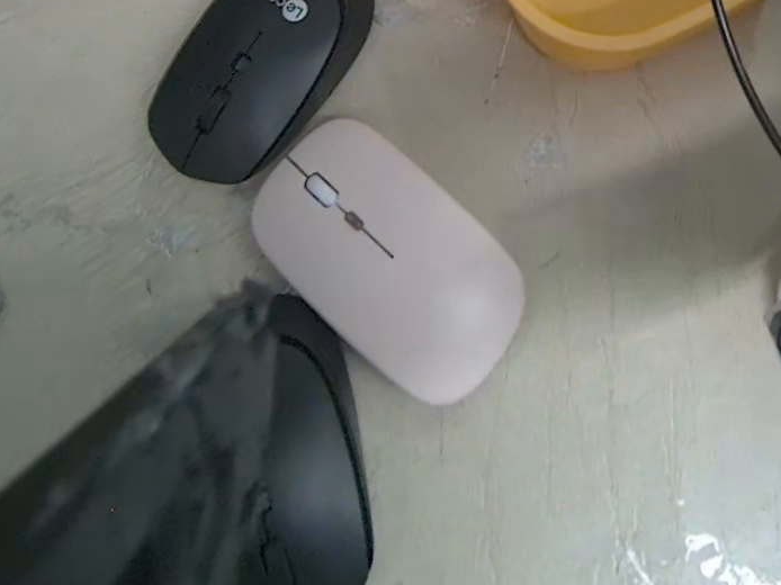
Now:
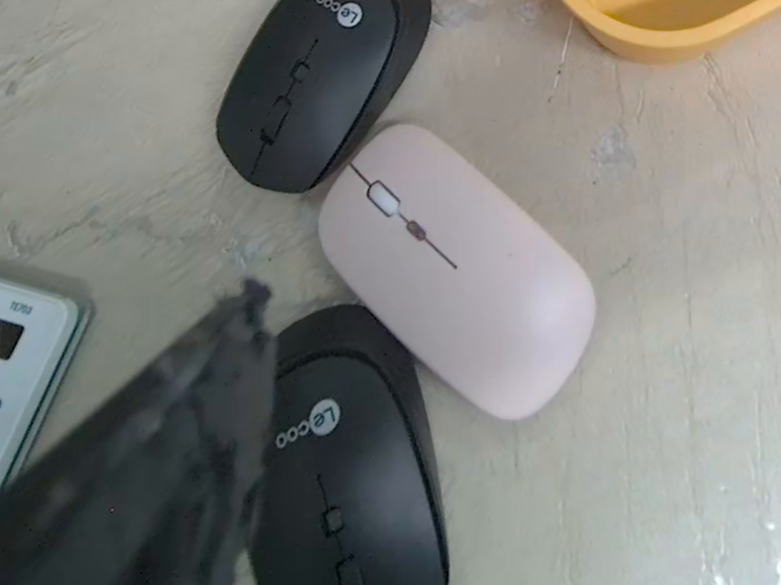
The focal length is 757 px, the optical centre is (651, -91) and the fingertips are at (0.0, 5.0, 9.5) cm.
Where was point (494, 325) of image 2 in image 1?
[427, 314]
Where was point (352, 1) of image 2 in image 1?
out of view
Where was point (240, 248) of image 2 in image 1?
[166, 238]
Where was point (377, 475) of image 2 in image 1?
[305, 459]
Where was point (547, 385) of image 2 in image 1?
[476, 372]
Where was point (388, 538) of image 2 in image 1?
[314, 520]
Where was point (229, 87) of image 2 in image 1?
[162, 77]
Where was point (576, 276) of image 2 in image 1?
[507, 267]
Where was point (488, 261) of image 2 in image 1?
[423, 252]
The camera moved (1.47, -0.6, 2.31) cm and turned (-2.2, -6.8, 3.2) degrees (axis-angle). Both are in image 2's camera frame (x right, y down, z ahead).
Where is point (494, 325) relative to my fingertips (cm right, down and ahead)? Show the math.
In image 1: (427, 314)
Lens distortion: small
With the camera's turn undone = (427, 314) rotated by (2.2, 6.8, -3.2) degrees = (546, 277)
Parallax in x = 546 − 494 = 52 px
Pixels from centre = 546 − 651 = -105 px
Depth = (focal length × move right − pixels from centre × move ahead) / parallax = (757 × 1.47 − (-105) × 2.31) / 52 = (1112.79 − (-242.55)) / 52 = 1355.34 / 52 = 26.1 cm
Right of the camera ≈ -5.4 cm
Down from the camera ≈ 13.5 cm
Offset = (right, down, depth) − fingertips = (-5.4, 13.5, 26.1) − (0.0, 5.0, 9.5) = (-5.4, 8.5, 16.6) cm
Between the fingers? no
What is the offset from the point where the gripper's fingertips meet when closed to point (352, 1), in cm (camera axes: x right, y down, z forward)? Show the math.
In image 1: out of view, so can't triangulate
Depth ≈ 30.4 cm
Right of the camera ≈ -12.0 cm
Down from the camera ≈ 3.5 cm
Offset = (right, down, depth) − fingertips = (-12.0, 3.5, 30.4) − (0.0, 5.0, 9.5) = (-12.0, -1.5, 20.9) cm
Between the fingers? no
